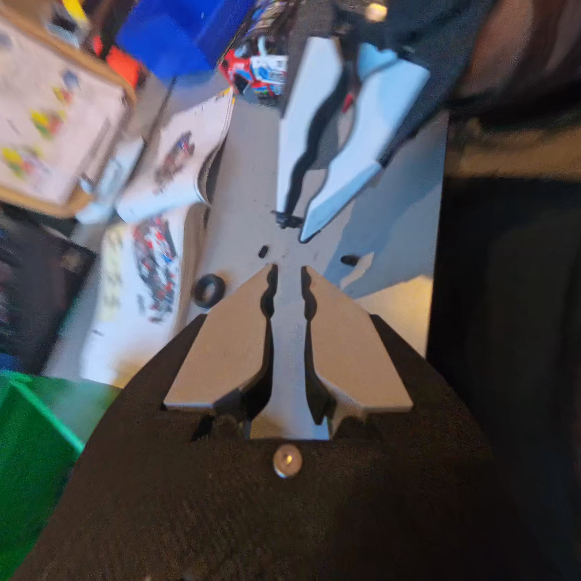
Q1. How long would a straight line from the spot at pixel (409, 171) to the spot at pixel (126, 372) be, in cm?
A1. Close to 40.6 centimeters.

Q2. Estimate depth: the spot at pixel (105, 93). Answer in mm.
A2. I'd say 485 millimeters.

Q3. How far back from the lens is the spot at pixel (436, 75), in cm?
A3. 10.9 centimeters from the camera.

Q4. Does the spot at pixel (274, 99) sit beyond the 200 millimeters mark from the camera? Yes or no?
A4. yes

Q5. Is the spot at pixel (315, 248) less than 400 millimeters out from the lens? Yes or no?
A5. yes

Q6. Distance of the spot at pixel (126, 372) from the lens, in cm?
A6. Its depth is about 32.1 centimeters.

